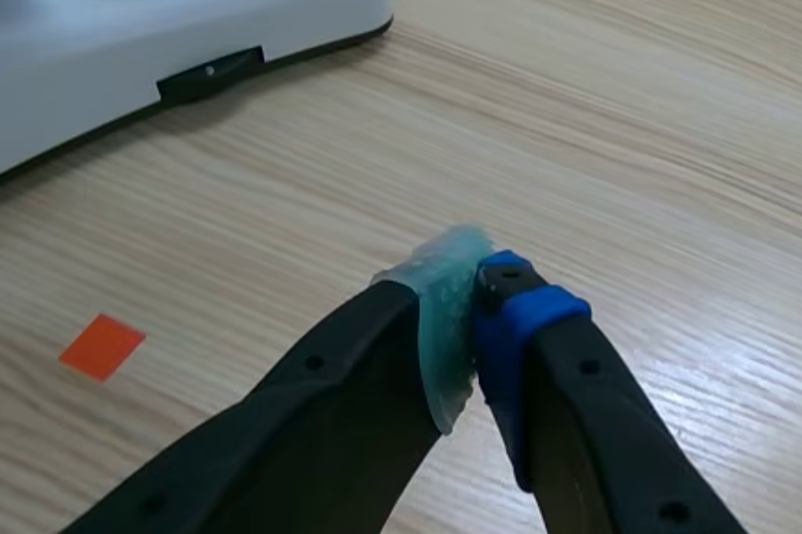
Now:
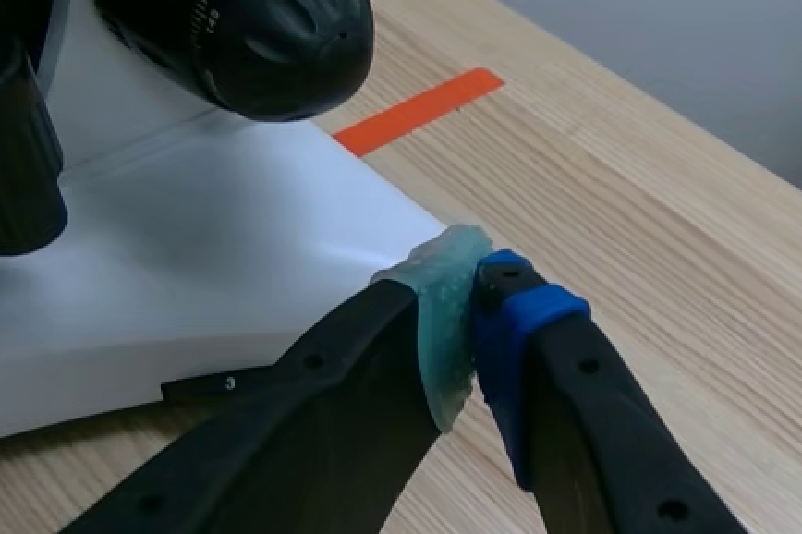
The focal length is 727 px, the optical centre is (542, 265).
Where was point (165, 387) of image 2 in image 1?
[160, 85]
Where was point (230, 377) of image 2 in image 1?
[209, 66]
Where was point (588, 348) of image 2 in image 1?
on the gripper
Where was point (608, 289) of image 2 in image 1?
out of view
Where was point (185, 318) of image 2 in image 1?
[163, 12]
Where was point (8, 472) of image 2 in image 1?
[68, 180]
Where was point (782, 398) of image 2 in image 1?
[635, 5]
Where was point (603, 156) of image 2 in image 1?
out of view
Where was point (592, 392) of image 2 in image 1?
on the gripper
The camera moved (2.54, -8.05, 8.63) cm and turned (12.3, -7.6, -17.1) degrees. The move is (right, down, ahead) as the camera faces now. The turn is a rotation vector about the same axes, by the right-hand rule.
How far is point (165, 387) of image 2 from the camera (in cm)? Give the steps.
Match in image 1: (160, 85)
Lens distortion: small
Without the rotation = (160, 85) rotated by (-12.3, 7.6, 17.1) degrees = (327, 167)
Shift in y = 167 - 387 = -220 px
Pixels from centre = 167 - 265 = -98 px
Depth = (focal length * move down - pixels from centre * move ahead) / shift = (727 * (-8.05) - (-98) * 8.63) / (-220) = (-5852.35 - (-845.74)) / (-220) = -5006.61 / (-220) = 22.8 cm
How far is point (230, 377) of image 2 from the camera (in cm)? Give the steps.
Match in image 1: (209, 66)
Lens distortion: small
Without the rotation = (209, 66) rotated by (-12.3, 7.6, 17.1) degrees = (374, 163)
Shift in y = 163 - 377 = -214 px
Pixels from centre = 163 - 265 = -102 px
Depth = (focal length * move down - pixels from centre * move ahead) / shift = (727 * (-8.05) - (-102) * 8.63) / (-214) = (-5852.35 - (-880.26)) / (-214) = -4972.09 / (-214) = 23.2 cm
